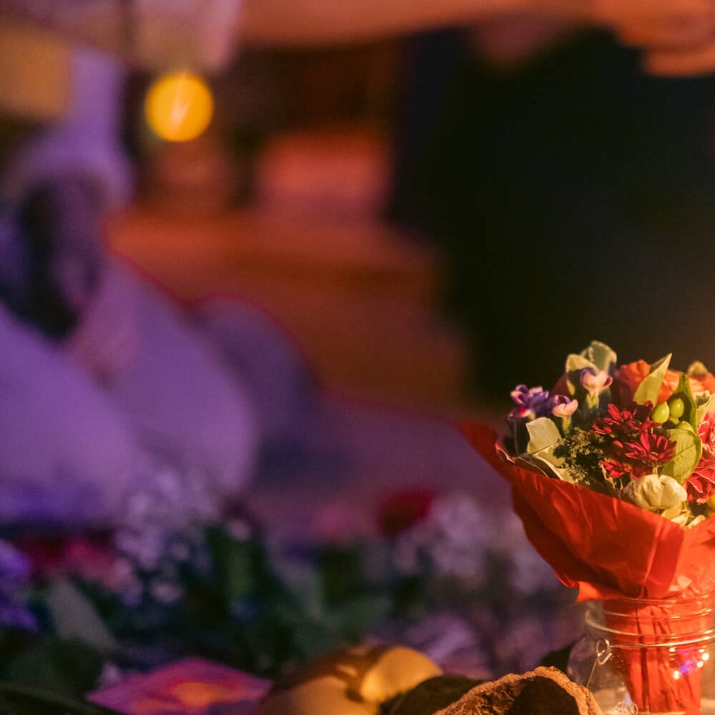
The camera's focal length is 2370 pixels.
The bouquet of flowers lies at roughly 930 millimeters from the camera.
